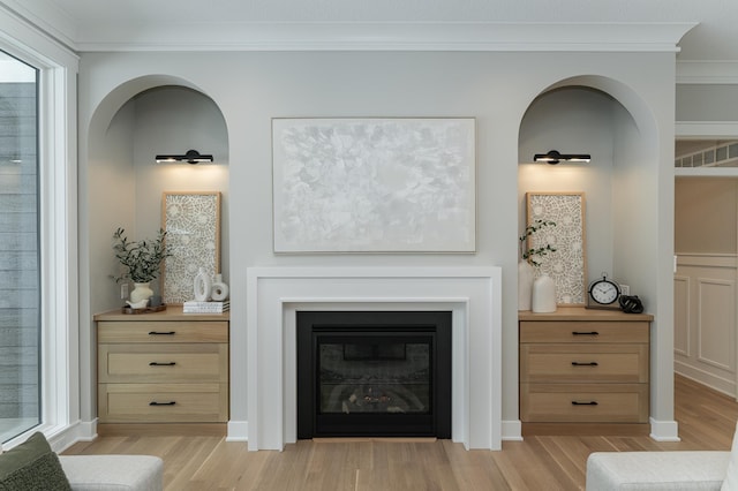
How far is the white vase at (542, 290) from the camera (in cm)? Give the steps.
Edge pixels: (544, 273), (544, 313)
Physical size ≈ 28.1 cm
Size in the image = 313 − 273 = 40 px
Focal length ≈ 490 px
Depth = focal length × physical size / size in the image = 490 × 28.1 / 40 = 344.2 cm
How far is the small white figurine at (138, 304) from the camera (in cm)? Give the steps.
Edge pixels: (126, 303), (149, 302)
Physical size ≈ 16.4 cm
Size in the image = √((149 − 126)² + (303 − 302)²) = 23 px
Depth = focal length × physical size / size in the image = 490 × 16.4 / 23 = 349.4 cm
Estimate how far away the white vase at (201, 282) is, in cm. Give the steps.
Edge pixels: (203, 267), (200, 301)
Physical size ≈ 24.3 cm
Size in the image = √((203 − 200)² + (301 − 267)²) = 34 px
Depth = focal length × physical size / size in the image = 490 × 24.3 / 34 = 350.2 cm
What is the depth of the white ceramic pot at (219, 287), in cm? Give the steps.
Edge pixels: (220, 273), (217, 301)
Physical size ≈ 20.5 cm
Size in the image = √((220 − 217)² + (301 − 273)²) = 28 px
Depth = focal length × physical size / size in the image = 490 × 20.5 / 28 = 358.8 cm
